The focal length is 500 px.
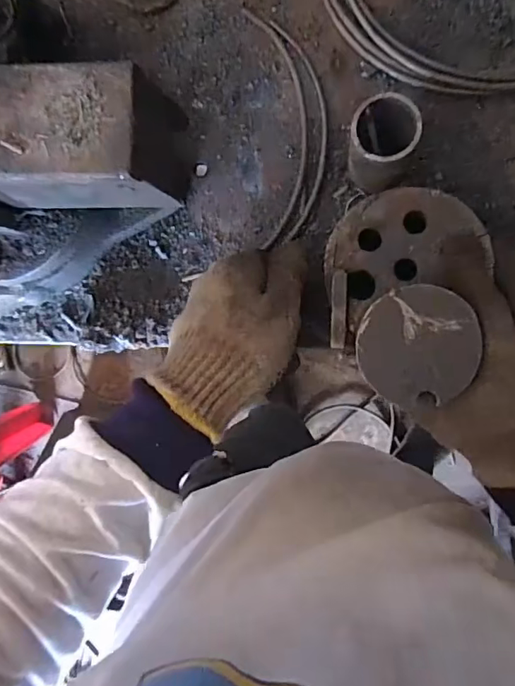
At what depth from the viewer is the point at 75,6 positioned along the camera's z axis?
0.394 m

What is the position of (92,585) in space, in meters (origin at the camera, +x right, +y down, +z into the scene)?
(-0.087, 0.128, 0.277)

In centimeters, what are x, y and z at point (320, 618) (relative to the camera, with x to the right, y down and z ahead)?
(2.9, 12.7, 24.0)

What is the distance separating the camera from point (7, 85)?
269 mm

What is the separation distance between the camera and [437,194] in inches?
12.72

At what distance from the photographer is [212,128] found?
0.387 metres

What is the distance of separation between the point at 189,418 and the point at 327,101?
256 millimetres

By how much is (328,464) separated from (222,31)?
342mm

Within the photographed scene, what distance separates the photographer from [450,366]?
0.293m

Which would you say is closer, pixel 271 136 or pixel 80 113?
pixel 80 113

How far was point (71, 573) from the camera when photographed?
26.6cm

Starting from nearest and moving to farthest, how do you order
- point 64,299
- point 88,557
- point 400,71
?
1. point 88,557
2. point 400,71
3. point 64,299

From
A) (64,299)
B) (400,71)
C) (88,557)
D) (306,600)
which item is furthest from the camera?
(64,299)

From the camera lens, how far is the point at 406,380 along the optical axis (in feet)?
0.977

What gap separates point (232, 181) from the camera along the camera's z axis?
0.389 metres

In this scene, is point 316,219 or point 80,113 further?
point 316,219

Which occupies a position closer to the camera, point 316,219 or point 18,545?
point 18,545

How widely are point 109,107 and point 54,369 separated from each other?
4.090 feet

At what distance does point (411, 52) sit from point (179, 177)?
0.645ft

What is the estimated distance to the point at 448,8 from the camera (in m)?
0.350

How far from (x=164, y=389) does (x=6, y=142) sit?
15.9 cm

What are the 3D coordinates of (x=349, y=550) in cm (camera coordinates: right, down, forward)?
(5.0, 11.2, 27.9)

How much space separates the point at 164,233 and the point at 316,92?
159mm
